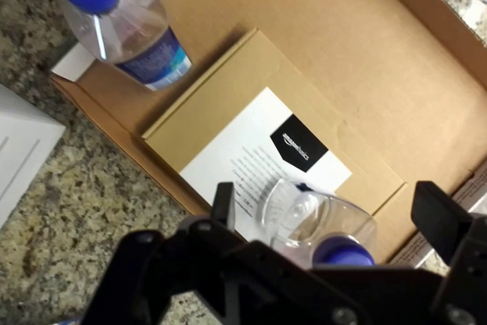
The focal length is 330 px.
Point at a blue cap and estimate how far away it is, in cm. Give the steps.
Location: (342, 253)
Edges: (315, 251), (367, 251)
Apparent size = 367 - 315 = 52 px
Physical size ≈ 2.8 cm
Distance from the camera = focal length · physical size / apparent size = 330 · 2.8 / 52 = 17.8 cm
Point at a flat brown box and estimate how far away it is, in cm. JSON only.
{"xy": [226, 103], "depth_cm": 33.6}
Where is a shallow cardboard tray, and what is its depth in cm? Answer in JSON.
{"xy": [379, 68], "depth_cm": 37.0}
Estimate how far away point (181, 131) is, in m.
0.334
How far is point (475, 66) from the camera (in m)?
0.361
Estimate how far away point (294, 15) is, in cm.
36.3
